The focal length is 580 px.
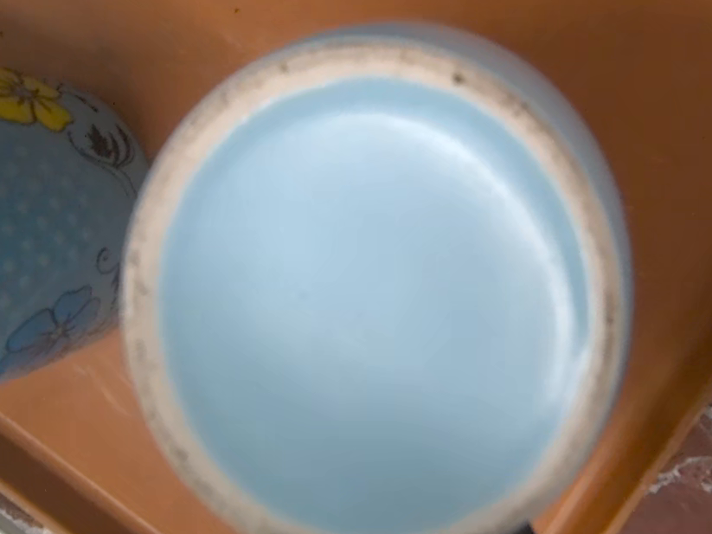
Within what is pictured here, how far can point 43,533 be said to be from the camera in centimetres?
21.4

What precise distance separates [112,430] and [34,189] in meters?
0.089

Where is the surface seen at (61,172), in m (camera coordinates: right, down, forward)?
(-0.070, -0.022, 0.145)

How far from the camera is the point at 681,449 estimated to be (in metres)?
0.169

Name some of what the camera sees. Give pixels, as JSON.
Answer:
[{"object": "pale mug", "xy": [373, 292]}]

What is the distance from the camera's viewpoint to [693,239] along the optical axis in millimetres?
155

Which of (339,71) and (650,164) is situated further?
(650,164)

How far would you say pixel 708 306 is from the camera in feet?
0.513

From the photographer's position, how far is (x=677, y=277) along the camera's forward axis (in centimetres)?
15.7

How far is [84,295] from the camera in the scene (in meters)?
0.158

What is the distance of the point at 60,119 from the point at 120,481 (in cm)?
11.0

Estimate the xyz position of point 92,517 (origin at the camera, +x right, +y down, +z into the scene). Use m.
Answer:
(-0.081, 0.072, 0.200)

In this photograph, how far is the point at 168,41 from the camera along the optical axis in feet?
0.571

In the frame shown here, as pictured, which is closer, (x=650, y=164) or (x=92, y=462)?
(x=650, y=164)

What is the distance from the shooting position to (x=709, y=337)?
0.510 feet

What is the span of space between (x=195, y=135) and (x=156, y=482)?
15.5 cm

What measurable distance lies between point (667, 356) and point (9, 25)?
217 mm

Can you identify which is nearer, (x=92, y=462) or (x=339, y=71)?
(x=339, y=71)
